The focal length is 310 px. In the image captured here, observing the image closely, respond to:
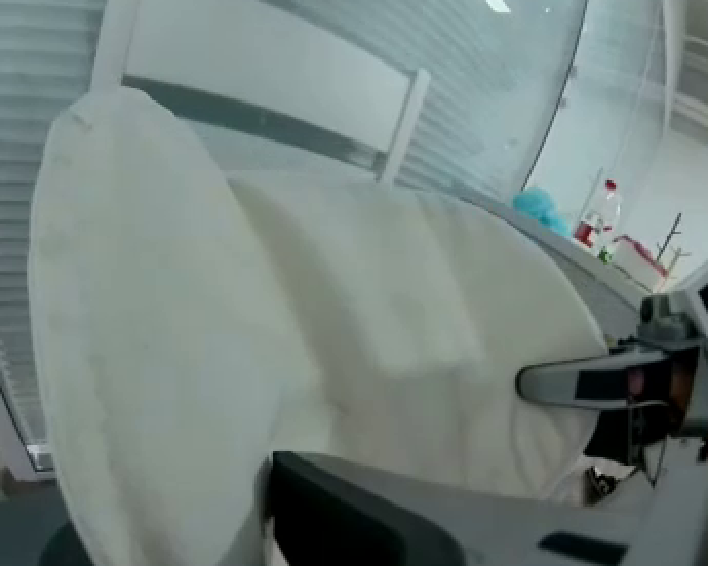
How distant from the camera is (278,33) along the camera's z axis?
255 millimetres

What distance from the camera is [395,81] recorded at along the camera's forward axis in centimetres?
36.6

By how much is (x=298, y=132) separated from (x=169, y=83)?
0.14 m

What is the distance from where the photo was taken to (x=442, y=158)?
0.58 meters

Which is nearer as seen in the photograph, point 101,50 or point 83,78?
point 101,50

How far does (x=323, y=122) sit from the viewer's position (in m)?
0.33

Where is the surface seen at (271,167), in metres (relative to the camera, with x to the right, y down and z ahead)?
(-0.083, -0.128, 0.320)

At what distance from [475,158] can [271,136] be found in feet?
1.59

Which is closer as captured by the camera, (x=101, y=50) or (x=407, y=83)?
(x=101, y=50)

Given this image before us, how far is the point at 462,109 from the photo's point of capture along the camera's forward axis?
53.9cm

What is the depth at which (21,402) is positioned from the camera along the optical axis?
0.29 meters

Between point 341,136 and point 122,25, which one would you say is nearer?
point 122,25

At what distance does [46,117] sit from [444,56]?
0.53m

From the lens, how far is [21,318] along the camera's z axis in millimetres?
248

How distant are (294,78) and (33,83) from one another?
263 mm

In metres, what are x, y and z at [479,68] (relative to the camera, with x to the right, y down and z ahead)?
(0.240, -0.366, 0.509)

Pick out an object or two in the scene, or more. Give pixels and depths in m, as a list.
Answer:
- white chair (261, 54): 0.255 m

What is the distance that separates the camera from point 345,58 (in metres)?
0.31
